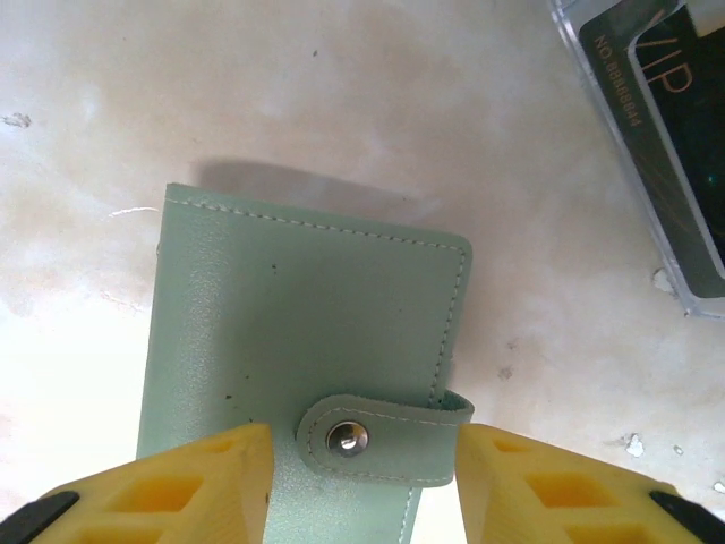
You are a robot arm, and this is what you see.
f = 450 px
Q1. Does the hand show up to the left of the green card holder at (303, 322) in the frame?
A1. no

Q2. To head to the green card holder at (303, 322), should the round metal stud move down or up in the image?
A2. up

